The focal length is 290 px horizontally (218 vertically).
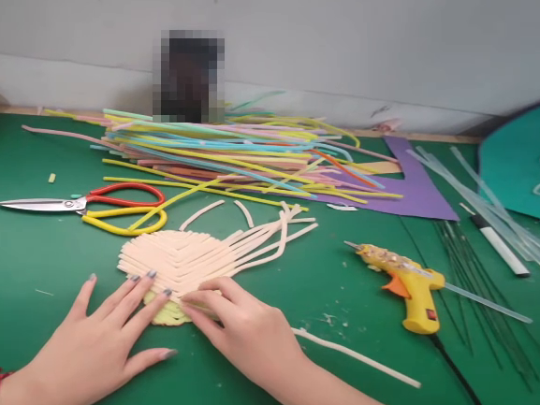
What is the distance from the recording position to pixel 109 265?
0.284 m

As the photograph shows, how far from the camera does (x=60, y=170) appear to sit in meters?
0.338

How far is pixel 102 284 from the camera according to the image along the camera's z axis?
26.9cm

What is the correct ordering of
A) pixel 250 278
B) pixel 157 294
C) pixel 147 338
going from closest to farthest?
pixel 147 338 → pixel 157 294 → pixel 250 278

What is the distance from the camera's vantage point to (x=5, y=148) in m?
0.324

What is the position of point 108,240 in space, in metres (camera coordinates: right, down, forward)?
(-0.180, 0.058, 0.300)

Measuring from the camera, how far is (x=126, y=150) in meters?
0.376

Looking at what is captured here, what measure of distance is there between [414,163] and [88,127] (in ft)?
1.883

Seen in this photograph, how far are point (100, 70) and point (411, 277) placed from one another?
0.571 m

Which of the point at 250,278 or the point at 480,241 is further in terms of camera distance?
the point at 480,241

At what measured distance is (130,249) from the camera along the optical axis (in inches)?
11.98

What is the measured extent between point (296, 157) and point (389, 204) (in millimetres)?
180

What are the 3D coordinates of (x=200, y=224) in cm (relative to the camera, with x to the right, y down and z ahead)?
(-8.7, 3.6, 37.1)

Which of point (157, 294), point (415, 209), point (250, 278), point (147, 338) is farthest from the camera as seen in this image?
point (415, 209)

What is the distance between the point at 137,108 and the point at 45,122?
15.5cm

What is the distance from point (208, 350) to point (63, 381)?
139 millimetres

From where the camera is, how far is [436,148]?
719 mm

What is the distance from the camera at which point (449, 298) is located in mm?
463

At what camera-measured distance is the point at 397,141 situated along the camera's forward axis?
27.32 inches

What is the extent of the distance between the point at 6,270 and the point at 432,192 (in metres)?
0.644

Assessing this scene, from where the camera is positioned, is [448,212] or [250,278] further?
[448,212]

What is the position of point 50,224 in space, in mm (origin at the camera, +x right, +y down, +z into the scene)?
(-253, 33, 286)

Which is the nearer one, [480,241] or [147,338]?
[147,338]
